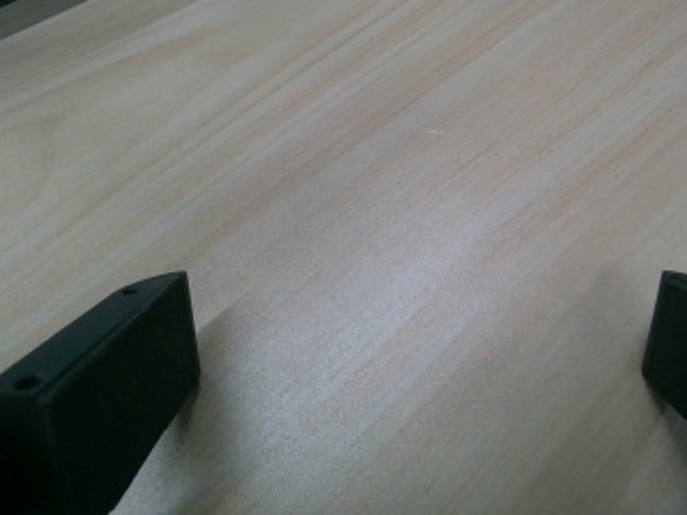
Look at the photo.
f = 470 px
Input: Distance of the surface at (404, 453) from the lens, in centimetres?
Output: About 12.9 cm.
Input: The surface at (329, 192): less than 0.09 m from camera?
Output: no
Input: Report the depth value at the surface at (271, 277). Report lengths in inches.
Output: Somewhere near 6.3 in.
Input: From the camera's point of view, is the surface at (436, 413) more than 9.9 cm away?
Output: yes
